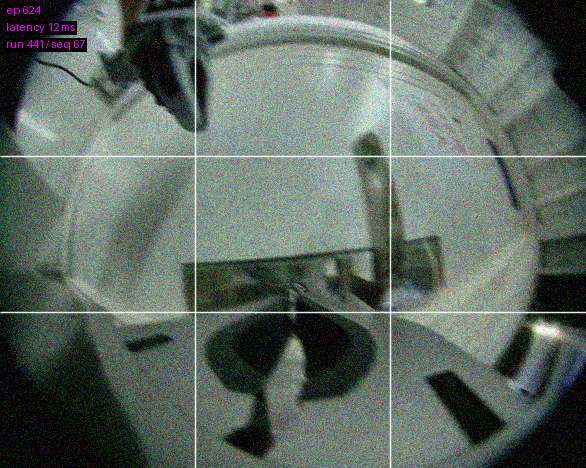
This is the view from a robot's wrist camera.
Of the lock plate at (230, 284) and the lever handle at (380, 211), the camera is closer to the lever handle.
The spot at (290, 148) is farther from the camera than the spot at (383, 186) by 9 cm.
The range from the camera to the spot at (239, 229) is 15 cm.
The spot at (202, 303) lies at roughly 13 cm from the camera.
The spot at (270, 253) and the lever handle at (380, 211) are 11 cm apart.
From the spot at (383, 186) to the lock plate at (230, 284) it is 17 cm.
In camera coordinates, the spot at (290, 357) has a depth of 11 cm.
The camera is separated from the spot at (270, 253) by 15 cm.
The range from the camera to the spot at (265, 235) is 15 cm.
